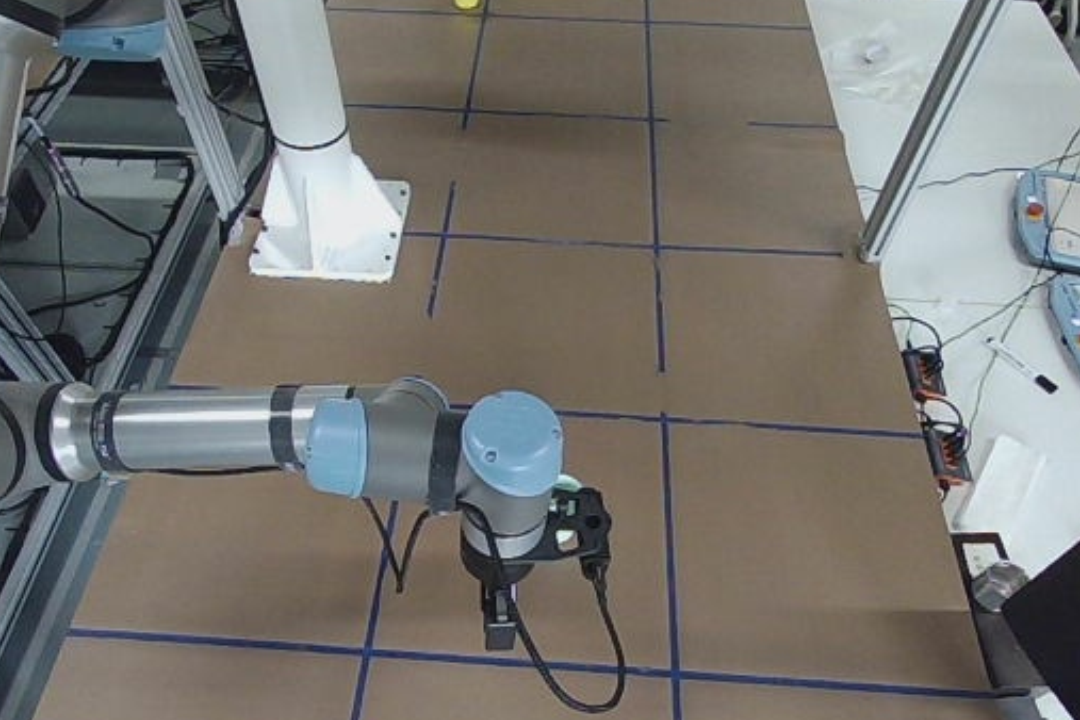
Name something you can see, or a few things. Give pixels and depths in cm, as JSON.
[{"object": "clear plastic bag", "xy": [876, 67], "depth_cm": 194.9}]
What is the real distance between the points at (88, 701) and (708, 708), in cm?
77.6
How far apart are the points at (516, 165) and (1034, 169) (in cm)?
115.2
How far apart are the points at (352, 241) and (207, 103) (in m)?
0.316
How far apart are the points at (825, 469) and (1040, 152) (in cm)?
118.6
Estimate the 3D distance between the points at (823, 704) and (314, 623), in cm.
66.1
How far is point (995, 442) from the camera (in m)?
1.324
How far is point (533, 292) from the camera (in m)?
1.397
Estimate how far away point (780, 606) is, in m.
1.059
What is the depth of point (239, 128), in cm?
134.0
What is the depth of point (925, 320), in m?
1.507
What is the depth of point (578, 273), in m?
1.423
